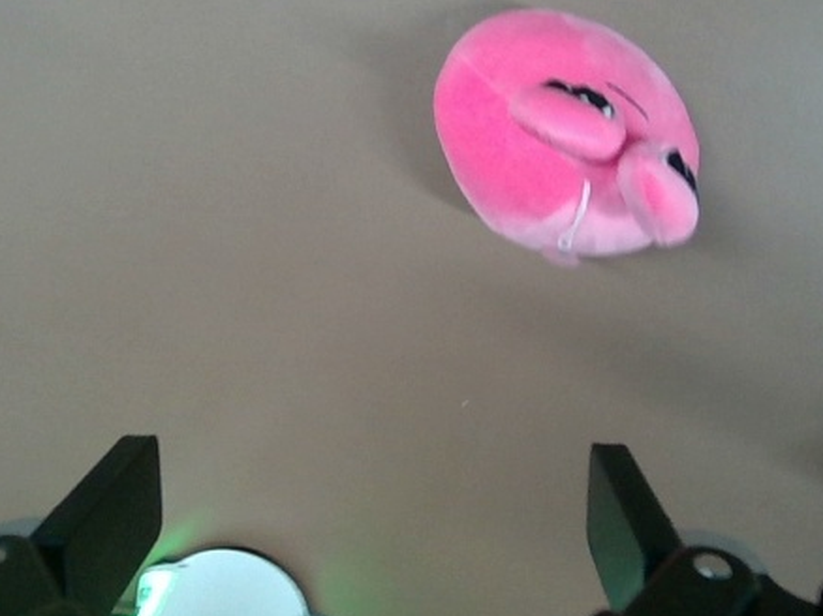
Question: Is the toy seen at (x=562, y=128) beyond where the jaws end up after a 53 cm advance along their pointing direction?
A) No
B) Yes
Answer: A)

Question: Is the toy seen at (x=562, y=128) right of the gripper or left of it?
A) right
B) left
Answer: A)

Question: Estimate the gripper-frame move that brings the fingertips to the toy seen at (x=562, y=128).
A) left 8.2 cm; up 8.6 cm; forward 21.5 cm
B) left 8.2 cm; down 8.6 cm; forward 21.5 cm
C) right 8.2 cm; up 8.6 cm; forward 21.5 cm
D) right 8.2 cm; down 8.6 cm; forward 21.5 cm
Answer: C)

